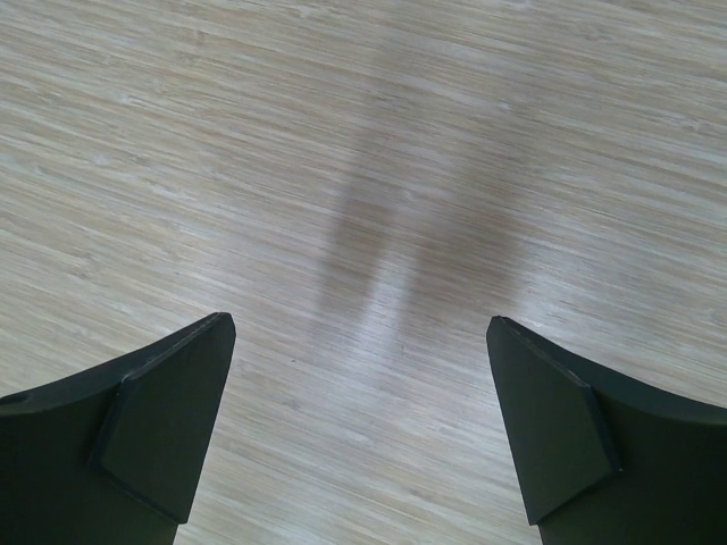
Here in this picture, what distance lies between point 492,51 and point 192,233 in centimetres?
17.1

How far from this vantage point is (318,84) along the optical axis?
0.689ft

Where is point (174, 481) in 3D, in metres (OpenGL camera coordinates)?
(-0.046, -0.051, -0.106)

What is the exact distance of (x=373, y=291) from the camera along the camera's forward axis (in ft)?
0.725

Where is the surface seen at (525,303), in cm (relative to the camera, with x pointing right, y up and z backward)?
(7.5, -1.5, -20.8)

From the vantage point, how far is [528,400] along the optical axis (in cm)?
11.3

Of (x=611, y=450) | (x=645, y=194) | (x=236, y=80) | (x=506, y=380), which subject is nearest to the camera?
(x=611, y=450)

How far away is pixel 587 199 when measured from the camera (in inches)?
7.69

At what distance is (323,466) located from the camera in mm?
242

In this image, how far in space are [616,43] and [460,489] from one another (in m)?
0.220

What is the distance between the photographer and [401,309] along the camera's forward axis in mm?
220

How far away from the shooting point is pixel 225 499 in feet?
0.848

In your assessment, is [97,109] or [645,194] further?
[97,109]

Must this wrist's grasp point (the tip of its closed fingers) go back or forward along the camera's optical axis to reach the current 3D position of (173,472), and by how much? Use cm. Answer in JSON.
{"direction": "back", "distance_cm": 4.4}

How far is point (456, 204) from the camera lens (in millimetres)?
207

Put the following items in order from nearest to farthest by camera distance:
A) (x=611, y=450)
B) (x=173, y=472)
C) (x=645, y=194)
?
(x=611, y=450), (x=173, y=472), (x=645, y=194)

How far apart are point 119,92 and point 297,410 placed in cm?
19.2

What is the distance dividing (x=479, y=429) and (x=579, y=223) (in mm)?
111

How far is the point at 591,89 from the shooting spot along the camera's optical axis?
18.8 cm

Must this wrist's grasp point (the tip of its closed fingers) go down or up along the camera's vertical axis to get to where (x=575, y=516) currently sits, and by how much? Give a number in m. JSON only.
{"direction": "down", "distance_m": 0.031}

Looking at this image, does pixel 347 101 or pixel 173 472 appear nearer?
pixel 173 472

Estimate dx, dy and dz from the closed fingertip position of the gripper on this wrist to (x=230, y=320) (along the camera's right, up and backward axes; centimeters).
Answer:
(-4.3, 0.1, -0.2)

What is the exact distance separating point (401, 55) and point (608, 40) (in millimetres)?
87

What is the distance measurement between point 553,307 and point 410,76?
0.125 metres

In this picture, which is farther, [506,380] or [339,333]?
[339,333]

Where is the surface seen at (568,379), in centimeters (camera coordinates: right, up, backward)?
(4.2, -2.2, -9.1)

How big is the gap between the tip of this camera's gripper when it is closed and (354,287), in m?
0.074
